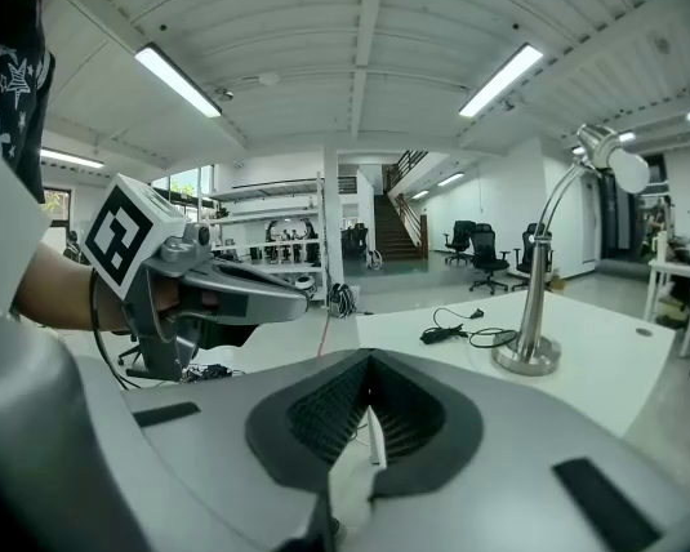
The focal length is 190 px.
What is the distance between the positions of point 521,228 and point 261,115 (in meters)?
4.909

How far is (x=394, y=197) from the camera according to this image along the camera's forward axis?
5106 millimetres

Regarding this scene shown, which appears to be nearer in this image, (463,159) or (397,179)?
(463,159)

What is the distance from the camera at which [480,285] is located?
302.3cm

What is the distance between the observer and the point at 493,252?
2.805m

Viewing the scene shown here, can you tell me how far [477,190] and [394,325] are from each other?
502.6 centimetres

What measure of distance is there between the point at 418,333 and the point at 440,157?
445.9cm

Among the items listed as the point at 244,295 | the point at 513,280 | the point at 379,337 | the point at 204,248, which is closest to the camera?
the point at 244,295

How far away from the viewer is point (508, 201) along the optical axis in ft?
9.812

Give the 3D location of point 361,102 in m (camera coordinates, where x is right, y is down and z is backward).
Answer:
(0.147, -2.110, -1.854)

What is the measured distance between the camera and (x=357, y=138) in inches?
112.21

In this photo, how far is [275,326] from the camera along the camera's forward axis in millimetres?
2443

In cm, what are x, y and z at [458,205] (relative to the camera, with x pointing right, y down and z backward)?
(312.7, -192.9, -462.9)

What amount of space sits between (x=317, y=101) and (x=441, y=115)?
184.0cm

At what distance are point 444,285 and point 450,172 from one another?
321.4 centimetres

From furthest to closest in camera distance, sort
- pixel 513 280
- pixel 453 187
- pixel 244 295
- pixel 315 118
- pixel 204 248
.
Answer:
pixel 453 187
pixel 513 280
pixel 315 118
pixel 204 248
pixel 244 295

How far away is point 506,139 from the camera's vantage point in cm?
242.3

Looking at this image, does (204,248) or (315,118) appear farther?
(315,118)

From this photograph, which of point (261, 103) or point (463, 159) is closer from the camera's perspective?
point (261, 103)

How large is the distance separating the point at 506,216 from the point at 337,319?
12.802 feet

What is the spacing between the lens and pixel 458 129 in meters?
2.449

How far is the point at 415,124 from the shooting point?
249.2 cm

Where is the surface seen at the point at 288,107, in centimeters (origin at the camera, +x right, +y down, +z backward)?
(-85.1, -226.6, -210.3)
